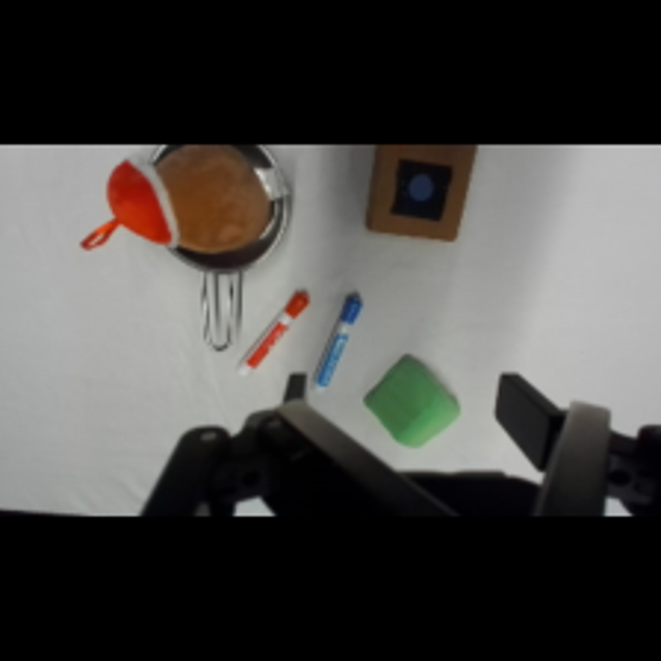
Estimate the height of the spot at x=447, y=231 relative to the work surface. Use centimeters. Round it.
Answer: 4 cm
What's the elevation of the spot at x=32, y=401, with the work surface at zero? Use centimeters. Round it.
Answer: 0 cm
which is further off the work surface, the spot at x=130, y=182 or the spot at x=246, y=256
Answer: the spot at x=130, y=182
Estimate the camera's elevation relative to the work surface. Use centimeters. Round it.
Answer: 40 cm
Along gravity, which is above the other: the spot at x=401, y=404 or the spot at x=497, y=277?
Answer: the spot at x=401, y=404
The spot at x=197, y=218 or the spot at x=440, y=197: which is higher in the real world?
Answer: the spot at x=197, y=218
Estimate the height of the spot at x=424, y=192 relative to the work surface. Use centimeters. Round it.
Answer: 4 cm
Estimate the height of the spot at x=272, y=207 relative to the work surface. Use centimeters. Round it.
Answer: 4 cm
